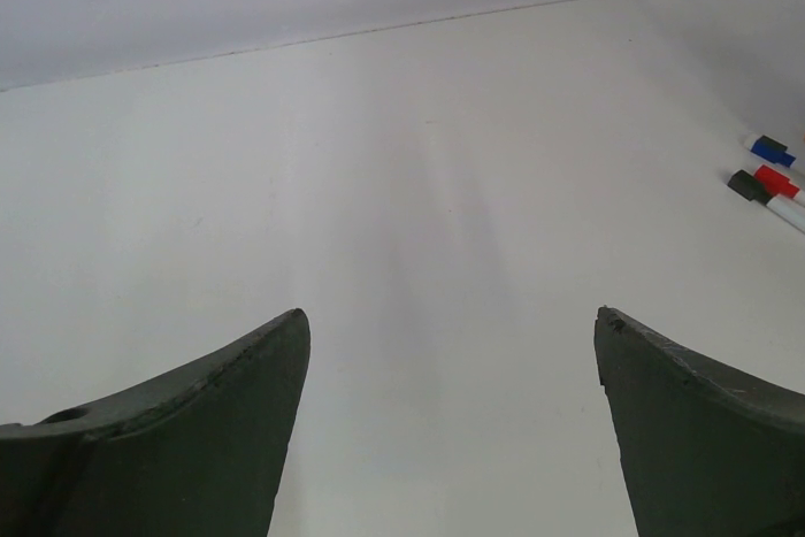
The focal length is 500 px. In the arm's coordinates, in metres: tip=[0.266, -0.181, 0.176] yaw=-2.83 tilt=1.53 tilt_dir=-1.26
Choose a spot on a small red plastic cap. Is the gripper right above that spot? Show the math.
Small red plastic cap: at (771, 177)
Going straight down, the gripper lands at: (465, 469)
Error right in the picture ~ 0.244 m
Error up in the picture ~ 0.210 m
Picture right, in the arm's axes = (cos(yaw), sin(yaw)) = (cos(-2.83), sin(-2.83)) = (-0.952, -0.307)
Picture up, in the arm's axes = (-sin(yaw), cos(yaw)) = (0.307, -0.952)
Move = error right * picture right + error up * picture up = 0.244 * (-0.952, -0.307) + 0.210 * (0.307, -0.952) = (-0.168, -0.275) m
Target = tip + move = (0.266, -0.181) + (-0.168, -0.275) = (0.098, -0.456) m
Length of the move = sqrt((-0.168)**2 + (-0.275)**2) = 0.322 m
Lined up (within 0.02 m)? 0.322 >= 0.02, so no
